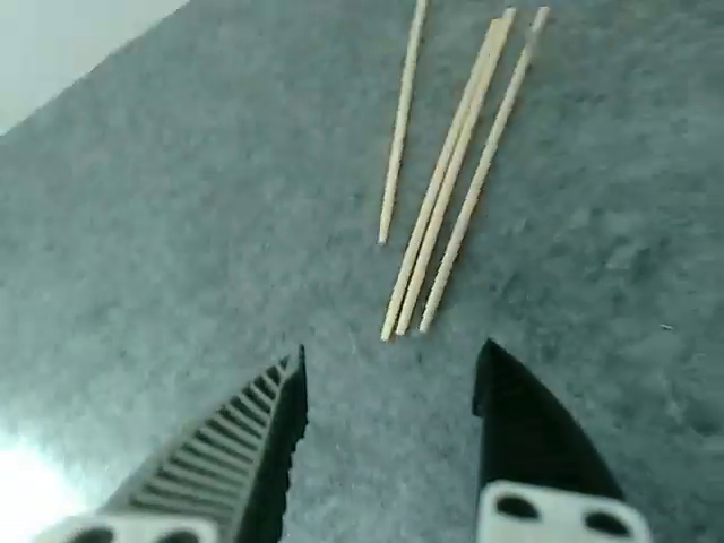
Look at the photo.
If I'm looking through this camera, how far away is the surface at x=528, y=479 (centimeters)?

8.1

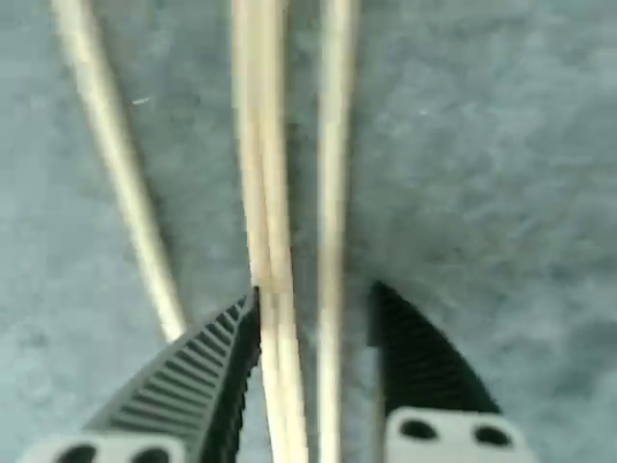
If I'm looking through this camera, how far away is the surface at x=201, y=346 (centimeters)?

9.9

